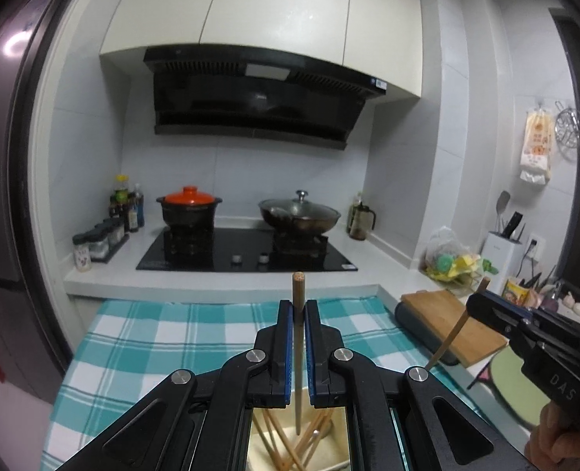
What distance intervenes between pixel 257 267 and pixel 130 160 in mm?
818

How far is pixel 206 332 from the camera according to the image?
0.524 metres

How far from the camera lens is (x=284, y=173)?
1.156m

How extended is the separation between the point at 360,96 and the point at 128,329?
113.9 cm

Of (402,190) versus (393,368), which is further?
(402,190)

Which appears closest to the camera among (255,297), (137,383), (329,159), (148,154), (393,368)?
(137,383)

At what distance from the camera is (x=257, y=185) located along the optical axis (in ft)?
3.758

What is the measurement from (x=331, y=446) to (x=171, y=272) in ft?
2.029

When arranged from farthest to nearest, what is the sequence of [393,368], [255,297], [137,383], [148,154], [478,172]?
[148,154] → [478,172] → [255,297] → [393,368] → [137,383]

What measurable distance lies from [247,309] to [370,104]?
1179 millimetres

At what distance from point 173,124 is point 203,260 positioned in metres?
0.603

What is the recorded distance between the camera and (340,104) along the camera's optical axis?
0.913m

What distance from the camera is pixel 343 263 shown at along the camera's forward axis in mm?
873

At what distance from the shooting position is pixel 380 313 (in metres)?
0.689

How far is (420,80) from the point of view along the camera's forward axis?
768mm

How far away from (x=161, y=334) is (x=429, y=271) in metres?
0.935

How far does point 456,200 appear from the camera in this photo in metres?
0.856

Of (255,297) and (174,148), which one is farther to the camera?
(174,148)

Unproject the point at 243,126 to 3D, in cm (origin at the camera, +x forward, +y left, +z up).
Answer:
(95.5, 19.9, 46.8)

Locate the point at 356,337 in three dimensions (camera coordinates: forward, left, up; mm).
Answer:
(569, -172, -264)

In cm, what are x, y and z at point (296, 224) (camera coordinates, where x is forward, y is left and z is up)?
(83.5, -2.3, 3.7)

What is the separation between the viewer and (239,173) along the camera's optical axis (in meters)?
1.103

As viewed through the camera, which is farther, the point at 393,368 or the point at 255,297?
the point at 255,297
